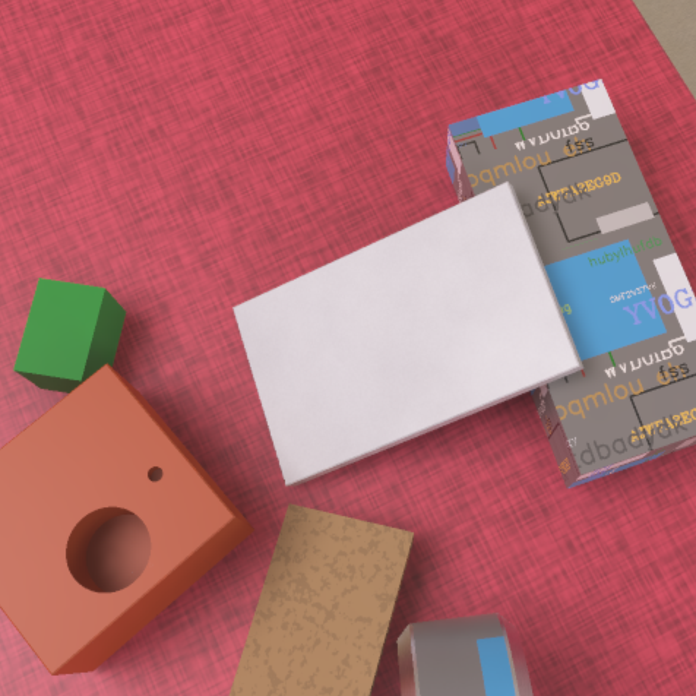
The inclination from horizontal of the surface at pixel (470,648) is 53°.
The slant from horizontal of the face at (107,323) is 90°.
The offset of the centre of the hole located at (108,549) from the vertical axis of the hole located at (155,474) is 2.6 cm.
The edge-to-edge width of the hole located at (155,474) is 0.5 cm.
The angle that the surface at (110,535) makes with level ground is 0°.
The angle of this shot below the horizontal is 75°.
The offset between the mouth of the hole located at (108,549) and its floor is 2.1 cm.
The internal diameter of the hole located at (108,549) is 2.6 cm.
